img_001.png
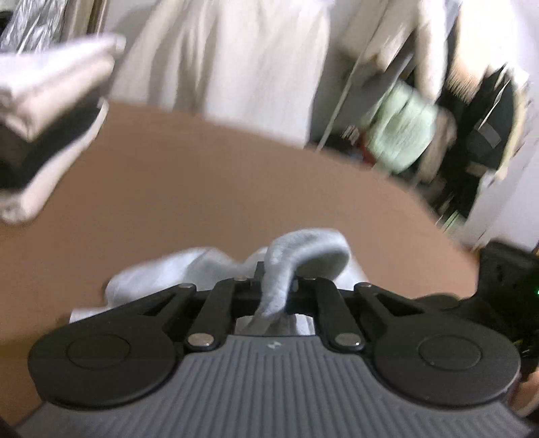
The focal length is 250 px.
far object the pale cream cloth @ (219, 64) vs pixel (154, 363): The pale cream cloth @ (219, 64)
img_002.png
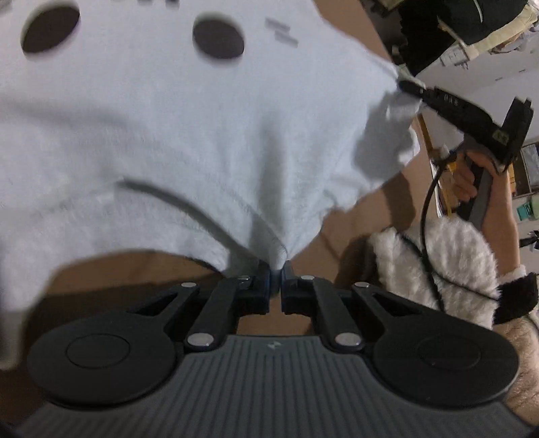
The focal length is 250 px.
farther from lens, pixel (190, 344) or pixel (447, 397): Pixel (190, 344)
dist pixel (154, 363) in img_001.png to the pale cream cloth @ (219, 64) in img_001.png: 949 mm
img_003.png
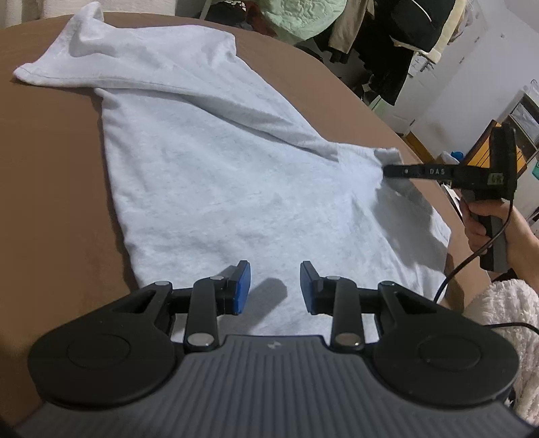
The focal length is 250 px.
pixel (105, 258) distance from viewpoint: 136 mm
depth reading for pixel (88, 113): 189 mm
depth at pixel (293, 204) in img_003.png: 219 mm
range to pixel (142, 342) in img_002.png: 57 mm
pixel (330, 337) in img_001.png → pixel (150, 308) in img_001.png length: 63 mm
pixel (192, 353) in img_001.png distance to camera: 58 mm
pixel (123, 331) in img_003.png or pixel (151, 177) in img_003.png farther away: Pixel (151, 177) in img_003.png
